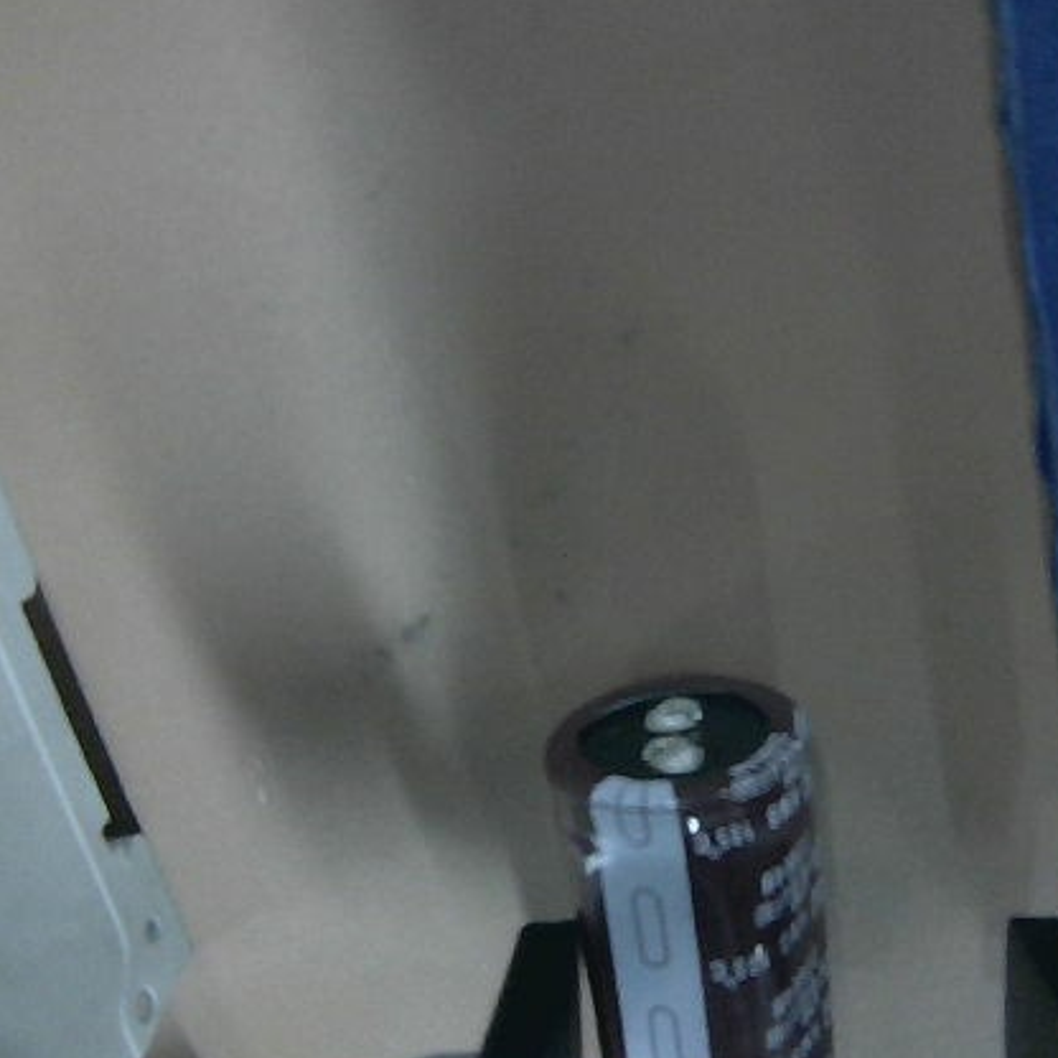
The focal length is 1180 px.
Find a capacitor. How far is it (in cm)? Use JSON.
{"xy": [680, 779], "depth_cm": 12.6}
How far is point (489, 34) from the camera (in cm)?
12.5
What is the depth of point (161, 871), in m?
0.161
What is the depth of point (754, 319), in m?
0.135
